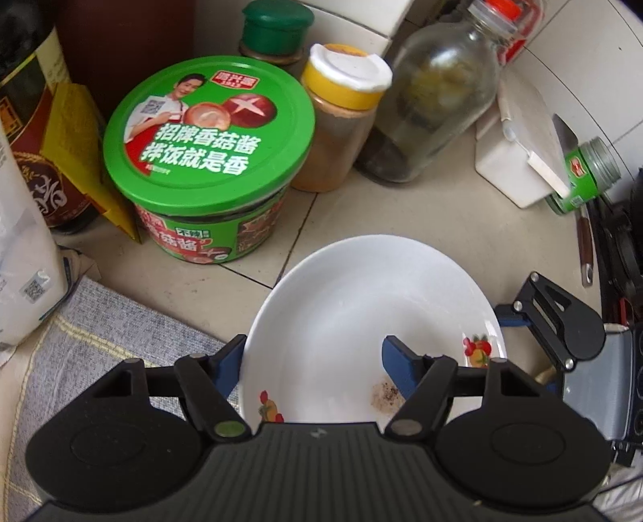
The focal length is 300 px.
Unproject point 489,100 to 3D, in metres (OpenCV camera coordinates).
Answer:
(0.108, -0.106, 0.144)

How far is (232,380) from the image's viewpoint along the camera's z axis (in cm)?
11.3

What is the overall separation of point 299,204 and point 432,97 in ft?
0.383

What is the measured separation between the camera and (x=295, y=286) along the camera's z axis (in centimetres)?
14.8

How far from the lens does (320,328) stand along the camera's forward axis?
16.2cm

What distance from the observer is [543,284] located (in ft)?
0.589

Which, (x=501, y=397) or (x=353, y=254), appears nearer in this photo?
(x=501, y=397)

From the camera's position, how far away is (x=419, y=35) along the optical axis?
12.9 cm

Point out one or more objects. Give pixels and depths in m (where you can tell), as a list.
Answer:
- green-lidded sauce jar (209, 161): 0.112 m
- glass bottle (438, 96)
- yellow-capped spice jar (338, 121): 0.154 m
- white box (519, 161): 0.238 m

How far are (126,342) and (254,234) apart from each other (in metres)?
0.098

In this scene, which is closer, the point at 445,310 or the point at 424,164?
the point at 445,310

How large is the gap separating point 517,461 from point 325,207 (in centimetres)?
19.6

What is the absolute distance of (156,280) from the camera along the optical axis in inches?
6.48

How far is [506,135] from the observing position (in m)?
0.217

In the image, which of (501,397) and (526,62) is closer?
(501,397)

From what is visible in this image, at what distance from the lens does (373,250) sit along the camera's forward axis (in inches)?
6.70

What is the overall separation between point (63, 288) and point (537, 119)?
47.1cm

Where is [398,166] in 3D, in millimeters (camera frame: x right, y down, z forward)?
(62, -79, 215)
